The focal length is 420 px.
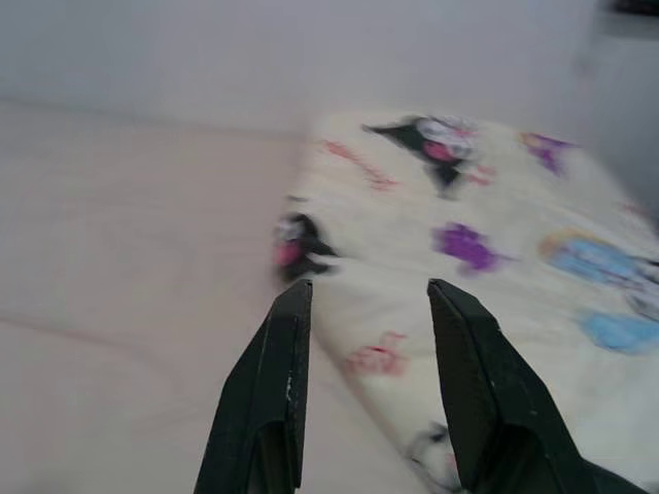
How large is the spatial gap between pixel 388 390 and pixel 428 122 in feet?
1.892

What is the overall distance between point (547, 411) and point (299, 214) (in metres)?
0.522

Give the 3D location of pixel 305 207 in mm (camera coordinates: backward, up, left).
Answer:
(-596, 50, 36)

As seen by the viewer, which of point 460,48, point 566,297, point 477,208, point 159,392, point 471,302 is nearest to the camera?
point 471,302

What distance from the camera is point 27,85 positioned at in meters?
0.854

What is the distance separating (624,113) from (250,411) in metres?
1.093

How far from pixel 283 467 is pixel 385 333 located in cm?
35.8

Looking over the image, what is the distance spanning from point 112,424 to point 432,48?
811 millimetres

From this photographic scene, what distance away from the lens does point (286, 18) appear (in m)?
0.791

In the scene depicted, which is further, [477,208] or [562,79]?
[562,79]

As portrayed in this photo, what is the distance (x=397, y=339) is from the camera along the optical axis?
0.417 metres

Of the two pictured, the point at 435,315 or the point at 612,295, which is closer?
the point at 435,315

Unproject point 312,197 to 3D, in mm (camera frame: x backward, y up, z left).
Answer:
(-622, 67, 26)

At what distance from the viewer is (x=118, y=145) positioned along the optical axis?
791 mm

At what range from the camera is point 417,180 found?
715 millimetres

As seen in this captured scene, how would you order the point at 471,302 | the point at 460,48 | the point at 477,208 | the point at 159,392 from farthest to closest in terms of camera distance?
the point at 460,48 → the point at 477,208 → the point at 159,392 → the point at 471,302

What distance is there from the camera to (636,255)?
632mm

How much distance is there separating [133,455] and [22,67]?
842mm

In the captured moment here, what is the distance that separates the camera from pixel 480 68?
2.765ft

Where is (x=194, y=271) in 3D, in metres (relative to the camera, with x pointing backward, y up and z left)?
(-0.545, -0.037, 0.178)

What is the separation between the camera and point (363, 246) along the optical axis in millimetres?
562

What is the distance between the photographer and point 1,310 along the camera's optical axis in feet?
1.510

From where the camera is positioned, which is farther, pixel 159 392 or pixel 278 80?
pixel 278 80
